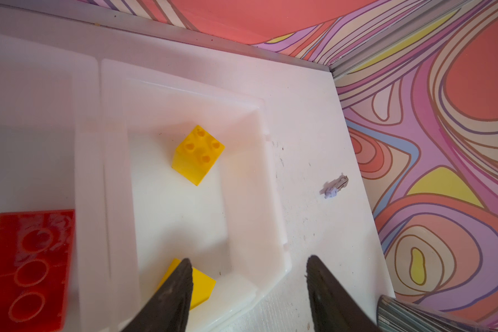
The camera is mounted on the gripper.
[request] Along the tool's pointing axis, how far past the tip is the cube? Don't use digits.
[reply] Three inches.
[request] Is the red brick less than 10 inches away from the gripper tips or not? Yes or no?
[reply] Yes.
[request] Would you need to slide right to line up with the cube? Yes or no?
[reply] No.
